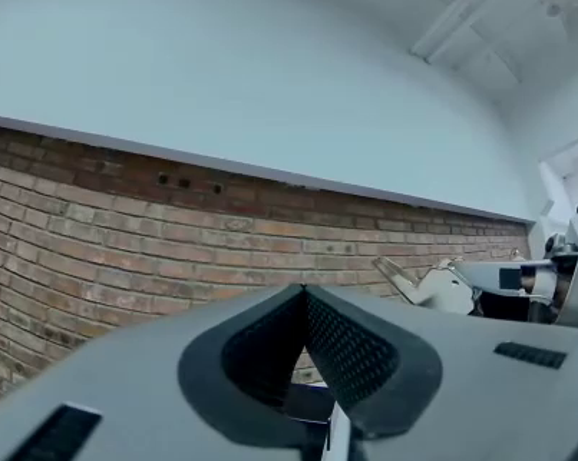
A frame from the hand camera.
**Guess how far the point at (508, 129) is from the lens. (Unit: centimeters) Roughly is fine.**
193 cm

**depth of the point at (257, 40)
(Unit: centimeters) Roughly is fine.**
78 cm

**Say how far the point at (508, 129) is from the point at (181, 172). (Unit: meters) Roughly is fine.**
3.85 m

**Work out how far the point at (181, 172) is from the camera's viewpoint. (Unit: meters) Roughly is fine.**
0.74 m

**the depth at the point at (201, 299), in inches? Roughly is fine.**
28 in

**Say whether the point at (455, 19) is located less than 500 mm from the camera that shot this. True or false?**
False

